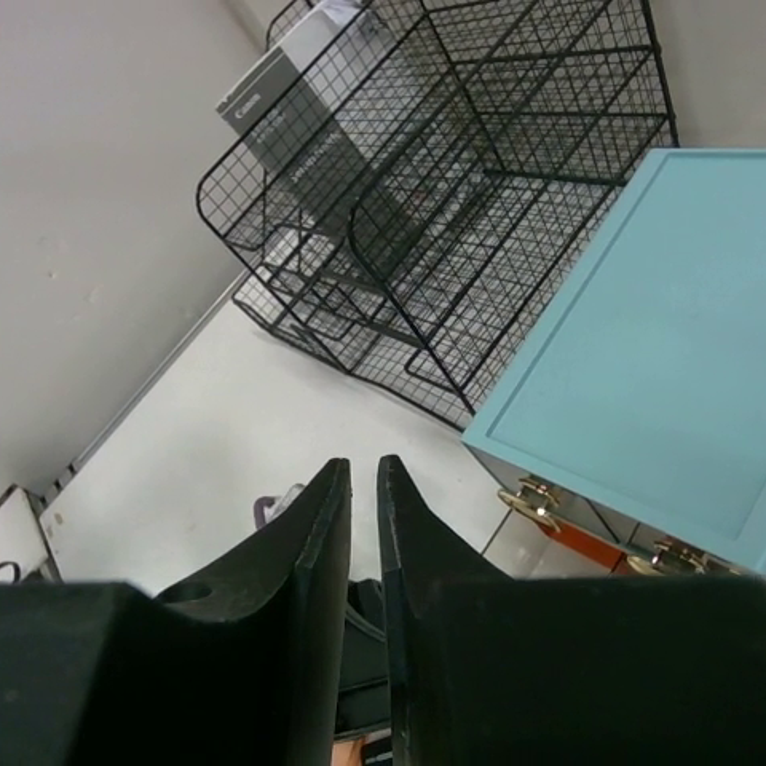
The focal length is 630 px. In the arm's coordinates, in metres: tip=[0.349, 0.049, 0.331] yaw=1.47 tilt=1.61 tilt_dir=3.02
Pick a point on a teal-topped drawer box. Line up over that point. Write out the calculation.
Teal-topped drawer box: pixel (698, 386)
Going straight down, the gripper lands at: (570, 673)
Gap right in the picture ≈ 0.088 m
Gap up in the picture ≈ 0.112 m
Picture right, in the arm's axes = (cos(yaw), sin(yaw)) = (cos(1.47), sin(1.47)) = (0.101, 0.995)
Picture up, in the arm's axes = (-sin(yaw), cos(yaw)) = (-0.995, 0.101)
Move = gap right × picture right + gap up × picture up = 0.088 × (0.101, 0.995) + 0.112 × (-0.995, 0.101) = (-0.103, 0.099) m
Goal = tip + move = (0.349, 0.049) + (-0.103, 0.099) = (0.246, 0.148) m
Length of the move = √((-0.103)² + 0.099²) = 0.143 m
Lined up before moving (within 0.02 m)? 0.143 ≥ 0.02, so no
